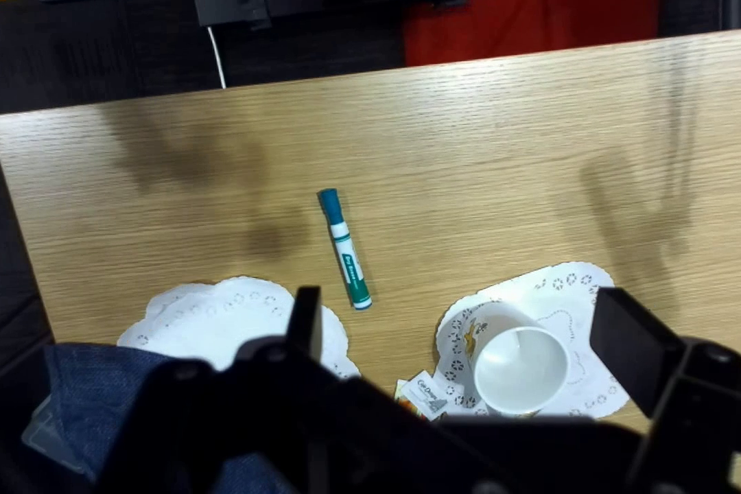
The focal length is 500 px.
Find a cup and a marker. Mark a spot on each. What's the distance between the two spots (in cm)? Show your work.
Cup: at (517, 354), depth: about 55.4 cm
Marker: at (359, 293), depth: about 52.6 cm
Gap in the image plane: about 18.7 cm
Depth gap = 55.4 - 52.6 = 2.8 cm
Straight-line distance = sqrt(gap in the image plane^2 + depth gap^2) = sqrt(18.7^2 + 2.8^2) = 18.9 cm
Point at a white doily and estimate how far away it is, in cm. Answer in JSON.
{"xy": [203, 318], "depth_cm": 53.9}
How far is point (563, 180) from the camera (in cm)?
52.7
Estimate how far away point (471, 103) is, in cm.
49.8
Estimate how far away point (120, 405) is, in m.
0.55
